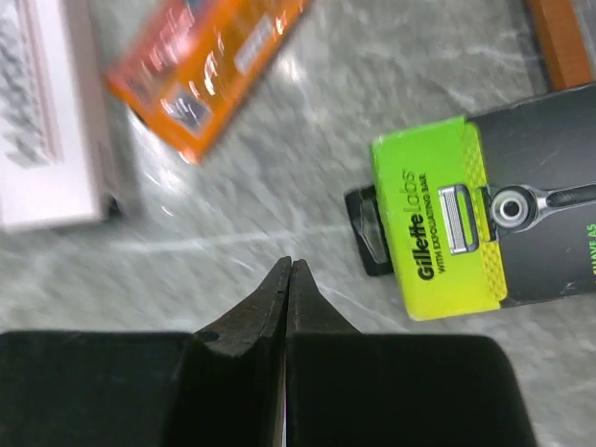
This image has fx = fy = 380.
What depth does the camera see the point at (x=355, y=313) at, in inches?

9.7in

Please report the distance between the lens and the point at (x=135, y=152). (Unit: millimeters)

239mm

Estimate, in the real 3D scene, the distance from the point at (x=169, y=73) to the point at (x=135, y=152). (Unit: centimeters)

5.4cm

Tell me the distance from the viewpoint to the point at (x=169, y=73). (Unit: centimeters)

22.2cm

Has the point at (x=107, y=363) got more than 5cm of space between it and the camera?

No

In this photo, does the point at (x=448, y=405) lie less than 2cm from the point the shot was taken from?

No

